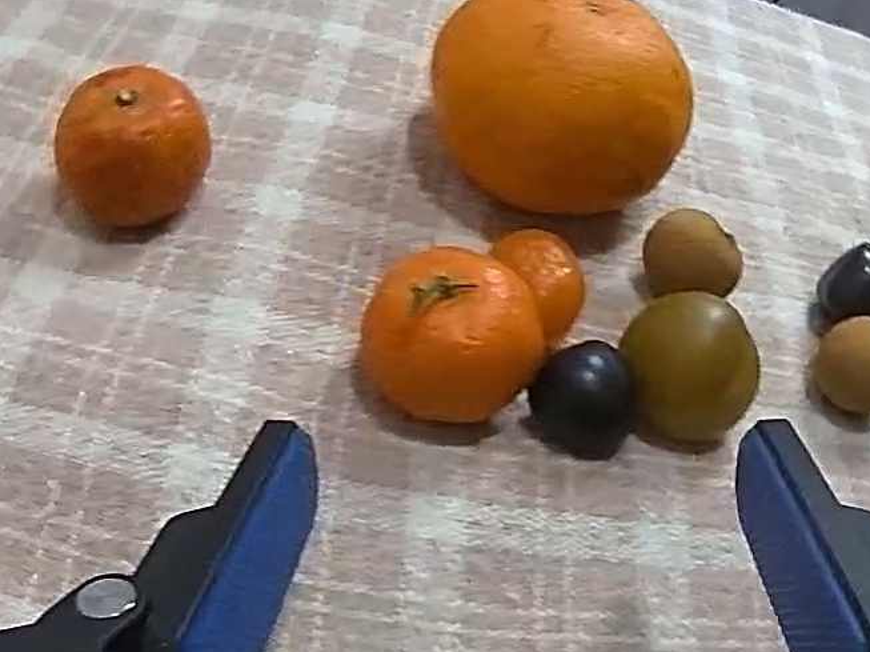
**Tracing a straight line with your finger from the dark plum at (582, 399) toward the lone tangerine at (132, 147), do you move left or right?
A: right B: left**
B

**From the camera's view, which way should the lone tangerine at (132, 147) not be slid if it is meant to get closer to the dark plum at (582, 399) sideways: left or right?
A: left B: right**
A

